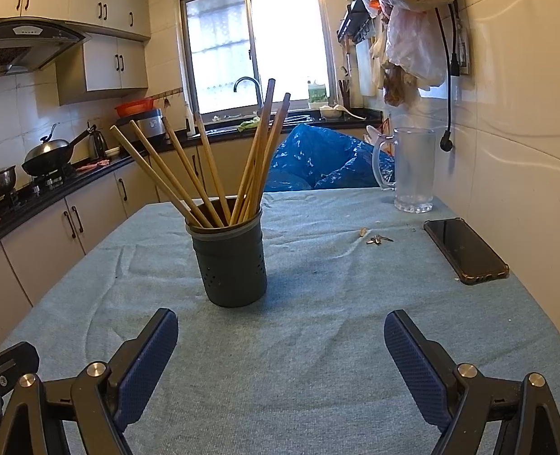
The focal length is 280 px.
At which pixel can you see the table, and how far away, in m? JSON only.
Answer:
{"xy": [331, 419], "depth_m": 0.166}

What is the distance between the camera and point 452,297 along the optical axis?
0.860 feet

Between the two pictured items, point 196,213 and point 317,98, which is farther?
point 317,98

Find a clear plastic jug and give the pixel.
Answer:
(412, 170)

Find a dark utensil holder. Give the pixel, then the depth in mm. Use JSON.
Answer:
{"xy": [232, 265], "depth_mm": 273}

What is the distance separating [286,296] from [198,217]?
130 mm

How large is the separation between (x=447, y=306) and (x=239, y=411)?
9.10 inches

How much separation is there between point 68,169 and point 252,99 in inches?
56.90

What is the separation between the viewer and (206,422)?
0.558ft

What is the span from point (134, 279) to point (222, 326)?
180mm

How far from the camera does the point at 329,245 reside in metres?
0.398

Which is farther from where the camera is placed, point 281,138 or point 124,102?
point 124,102

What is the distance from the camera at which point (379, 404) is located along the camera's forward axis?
0.171m

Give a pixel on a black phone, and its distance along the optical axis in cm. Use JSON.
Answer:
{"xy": [465, 250], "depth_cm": 32.3}

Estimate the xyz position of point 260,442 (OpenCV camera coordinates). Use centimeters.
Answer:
(-1.4, 15.3, 15.4)

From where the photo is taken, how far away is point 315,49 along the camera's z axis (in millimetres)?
1783

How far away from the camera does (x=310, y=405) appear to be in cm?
18.1

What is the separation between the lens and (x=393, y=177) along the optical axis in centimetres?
73.7

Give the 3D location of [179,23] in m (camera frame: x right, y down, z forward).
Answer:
(-0.814, -1.658, 1.688)

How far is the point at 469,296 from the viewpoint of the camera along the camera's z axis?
25.7cm

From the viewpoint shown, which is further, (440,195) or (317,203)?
(440,195)
